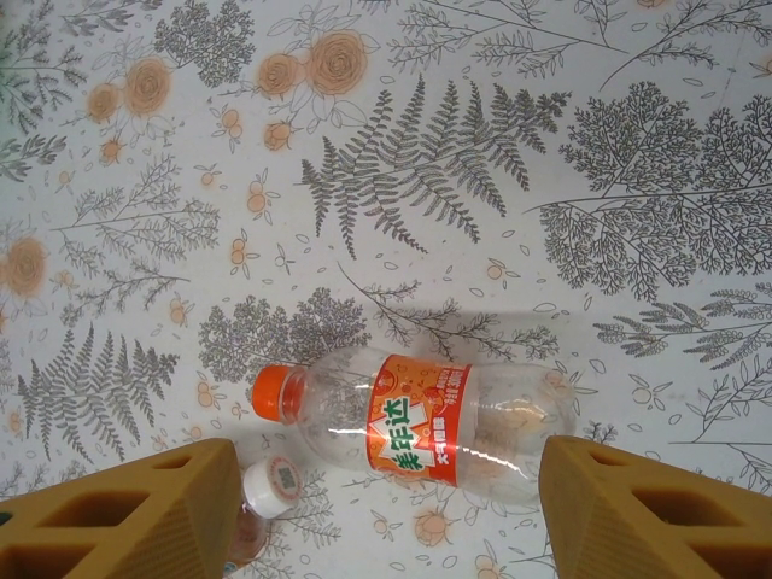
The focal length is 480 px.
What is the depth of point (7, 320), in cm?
37.4
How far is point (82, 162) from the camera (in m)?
0.35
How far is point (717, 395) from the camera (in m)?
0.22
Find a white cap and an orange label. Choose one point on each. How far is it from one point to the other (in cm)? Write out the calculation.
White cap: pixel (272, 485), depth ≈ 25.0 cm
Orange label: pixel (414, 415), depth ≈ 20.7 cm
Gap across the image ≈ 8.7 cm
Depth gap = 25.0 - 20.7 = 4.3 cm
Total distance = sqrt(gap across the image^2 + depth gap^2) = sqrt(8.7^2 + 4.3^2) = 9.7 cm
